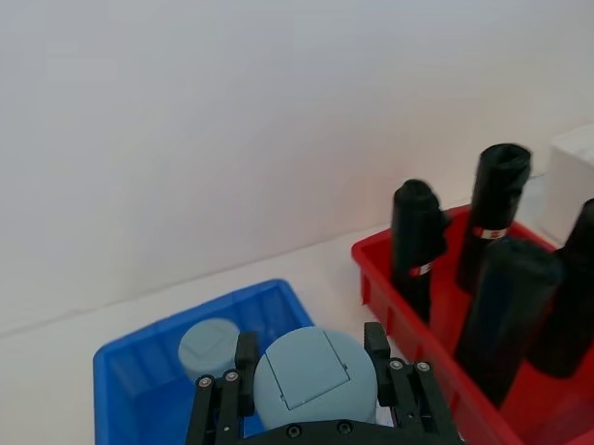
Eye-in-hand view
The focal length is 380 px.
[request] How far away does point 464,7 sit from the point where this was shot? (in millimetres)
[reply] Somewhere near 402 millimetres.
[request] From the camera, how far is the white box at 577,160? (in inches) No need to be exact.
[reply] About 16 inches.
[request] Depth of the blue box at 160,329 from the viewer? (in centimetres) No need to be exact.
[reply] I'd say 32 centimetres.
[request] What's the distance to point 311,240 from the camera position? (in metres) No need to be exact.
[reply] The depth is 0.51 metres.
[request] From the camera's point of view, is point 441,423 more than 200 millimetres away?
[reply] nope
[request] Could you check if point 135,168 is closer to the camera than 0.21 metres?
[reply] nope
